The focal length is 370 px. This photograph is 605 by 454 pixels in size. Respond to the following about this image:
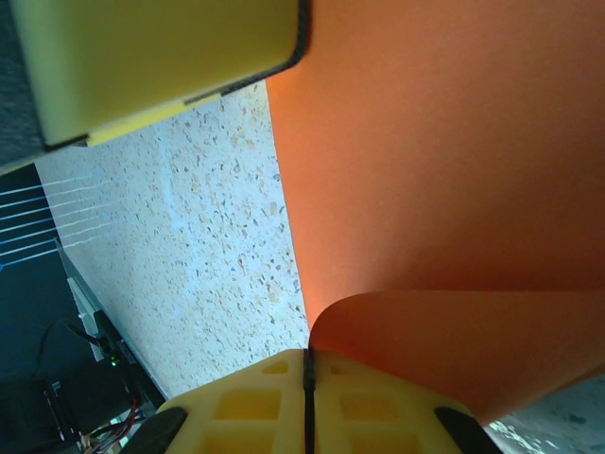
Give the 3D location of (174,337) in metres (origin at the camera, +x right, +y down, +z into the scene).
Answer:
(-0.089, 0.073, 0.252)

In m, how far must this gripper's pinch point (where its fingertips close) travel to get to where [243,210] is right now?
0.061

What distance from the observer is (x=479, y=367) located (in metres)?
0.068

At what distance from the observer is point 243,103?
0.366 feet

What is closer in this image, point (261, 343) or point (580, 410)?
point (580, 410)

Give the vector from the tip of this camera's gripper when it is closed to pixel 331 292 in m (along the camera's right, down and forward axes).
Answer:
(0.007, -0.016, 0.016)

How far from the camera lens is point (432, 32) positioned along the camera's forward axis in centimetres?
6.4

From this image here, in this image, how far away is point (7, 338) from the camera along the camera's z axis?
596 millimetres

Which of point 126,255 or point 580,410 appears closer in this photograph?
point 580,410

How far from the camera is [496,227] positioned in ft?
0.220

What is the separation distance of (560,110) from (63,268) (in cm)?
71.2

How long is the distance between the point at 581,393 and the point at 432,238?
0.037 meters

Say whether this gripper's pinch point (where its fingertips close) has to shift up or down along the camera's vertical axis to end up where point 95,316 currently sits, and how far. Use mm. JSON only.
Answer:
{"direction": "down", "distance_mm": 73}

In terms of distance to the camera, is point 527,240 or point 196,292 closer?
point 527,240

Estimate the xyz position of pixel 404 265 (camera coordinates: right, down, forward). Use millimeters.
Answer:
(23, 8, 86)

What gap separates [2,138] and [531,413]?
0.324 feet

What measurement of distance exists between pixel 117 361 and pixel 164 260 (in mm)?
251

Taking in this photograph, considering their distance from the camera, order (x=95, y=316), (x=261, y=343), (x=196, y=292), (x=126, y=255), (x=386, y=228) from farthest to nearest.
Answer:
(x=95, y=316)
(x=126, y=255)
(x=196, y=292)
(x=261, y=343)
(x=386, y=228)

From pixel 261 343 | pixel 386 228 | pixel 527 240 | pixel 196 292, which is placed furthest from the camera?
pixel 196 292

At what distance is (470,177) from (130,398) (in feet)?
1.398

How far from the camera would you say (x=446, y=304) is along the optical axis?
0.072 m

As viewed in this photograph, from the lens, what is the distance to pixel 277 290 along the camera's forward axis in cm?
13.2

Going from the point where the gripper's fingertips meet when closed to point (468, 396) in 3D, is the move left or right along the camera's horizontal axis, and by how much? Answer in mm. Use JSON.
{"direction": "right", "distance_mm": 30}

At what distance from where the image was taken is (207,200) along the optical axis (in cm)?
14.9

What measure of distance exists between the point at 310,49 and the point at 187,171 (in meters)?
0.087

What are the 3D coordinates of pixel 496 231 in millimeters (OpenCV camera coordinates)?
(35, 0, 67)

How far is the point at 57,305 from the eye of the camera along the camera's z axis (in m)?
0.631
